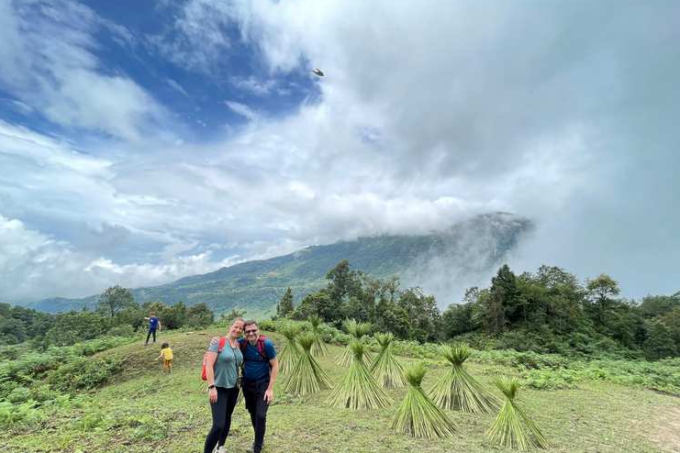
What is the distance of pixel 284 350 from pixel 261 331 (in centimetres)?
737

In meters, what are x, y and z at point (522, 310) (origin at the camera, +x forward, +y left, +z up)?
(31.37, -19.87, -9.35)

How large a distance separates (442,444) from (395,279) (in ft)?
112

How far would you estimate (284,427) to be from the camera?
458 cm

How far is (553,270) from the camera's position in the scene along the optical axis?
40764mm

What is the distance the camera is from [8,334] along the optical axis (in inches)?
1513

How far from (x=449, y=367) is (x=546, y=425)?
610 centimetres

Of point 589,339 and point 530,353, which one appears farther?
point 589,339

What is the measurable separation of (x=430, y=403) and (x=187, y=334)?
13.2 metres

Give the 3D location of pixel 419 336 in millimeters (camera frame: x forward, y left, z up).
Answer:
(32730, -9117, -12890)

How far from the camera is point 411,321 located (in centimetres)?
3436

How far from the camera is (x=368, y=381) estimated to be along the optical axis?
6.23 meters

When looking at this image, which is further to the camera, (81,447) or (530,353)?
(530,353)

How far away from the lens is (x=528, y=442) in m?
4.22

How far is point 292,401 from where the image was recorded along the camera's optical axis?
6437 mm

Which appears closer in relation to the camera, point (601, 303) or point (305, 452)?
point (305, 452)

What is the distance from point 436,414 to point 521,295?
105ft

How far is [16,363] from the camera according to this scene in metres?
8.72

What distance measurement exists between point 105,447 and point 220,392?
210cm

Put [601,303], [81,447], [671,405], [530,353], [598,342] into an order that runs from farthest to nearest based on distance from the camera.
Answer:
[601,303]
[598,342]
[530,353]
[671,405]
[81,447]

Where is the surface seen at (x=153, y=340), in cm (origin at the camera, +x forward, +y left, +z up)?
(1175, 783, -486)

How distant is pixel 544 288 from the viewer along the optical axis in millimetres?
32459

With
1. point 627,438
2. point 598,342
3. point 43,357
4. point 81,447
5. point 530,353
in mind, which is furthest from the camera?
point 598,342
